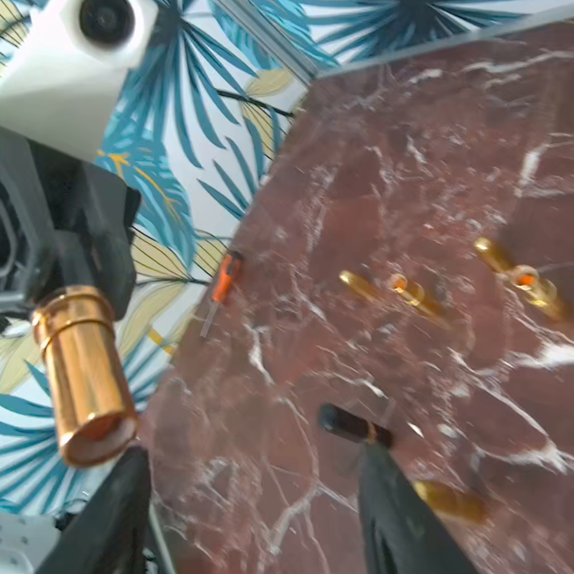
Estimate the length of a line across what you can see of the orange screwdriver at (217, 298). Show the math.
Physical size ~ 14.9 cm
Edges: (202, 337), (236, 251)
Apparent size = sqrt((236 - 202)**2 + (337 - 251)**2) = 92 px
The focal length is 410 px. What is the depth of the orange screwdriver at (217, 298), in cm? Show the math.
Depth = focal length * physical size / apparent size = 410 * 14.9 / 92 = 66.4 cm
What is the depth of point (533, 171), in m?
0.38
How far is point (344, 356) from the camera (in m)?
0.45
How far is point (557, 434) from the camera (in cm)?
28.2
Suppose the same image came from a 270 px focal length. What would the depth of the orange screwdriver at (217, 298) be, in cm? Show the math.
Depth = focal length * physical size / apparent size = 270 * 14.9 / 92 = 43.7 cm
